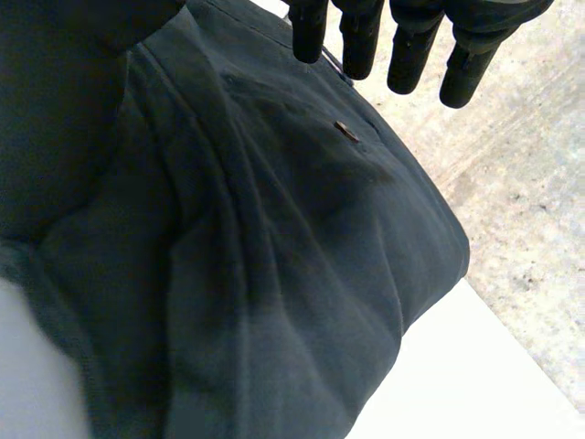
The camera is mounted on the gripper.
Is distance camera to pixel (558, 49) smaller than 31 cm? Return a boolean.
False
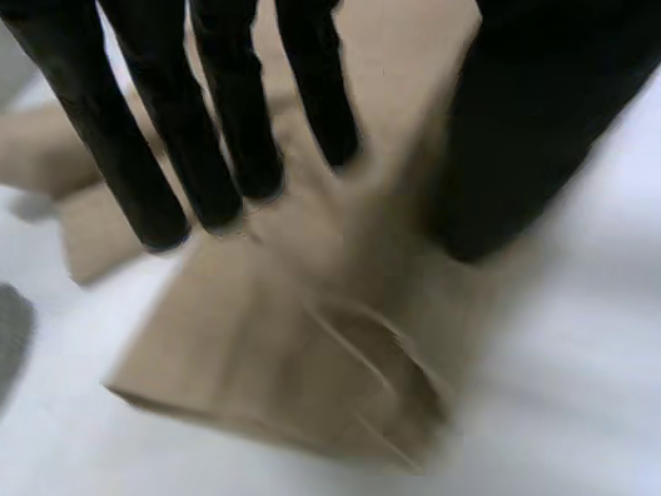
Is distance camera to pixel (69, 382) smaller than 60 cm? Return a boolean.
True
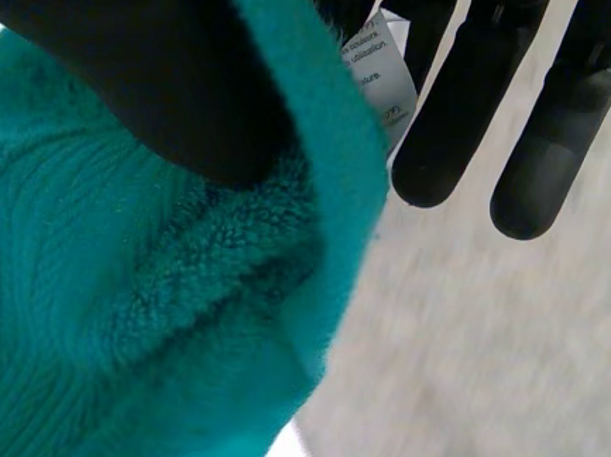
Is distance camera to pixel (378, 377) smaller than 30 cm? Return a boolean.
False
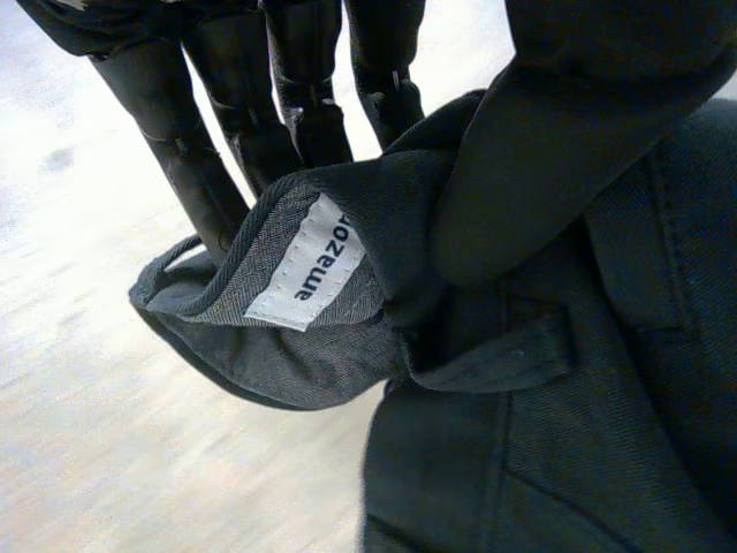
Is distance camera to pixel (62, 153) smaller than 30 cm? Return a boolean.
False
